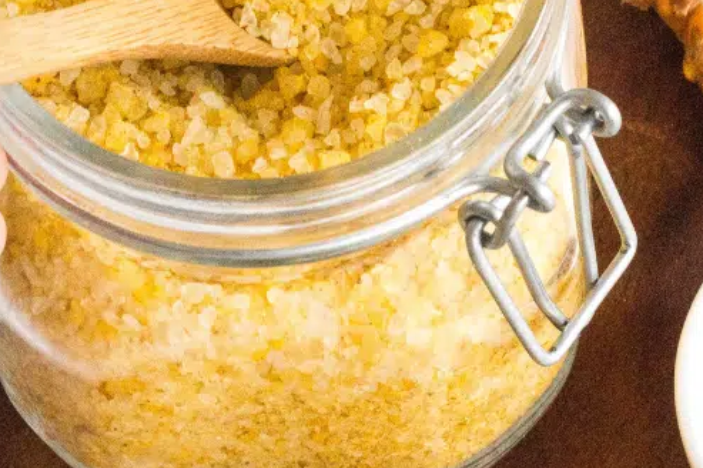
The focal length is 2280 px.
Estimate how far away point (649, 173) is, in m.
0.464
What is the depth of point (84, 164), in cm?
34.4
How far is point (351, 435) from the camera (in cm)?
39.6
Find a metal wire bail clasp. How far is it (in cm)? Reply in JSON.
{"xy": [542, 197], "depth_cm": 35.0}
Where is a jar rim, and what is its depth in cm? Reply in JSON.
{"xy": [322, 191], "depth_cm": 34.1}
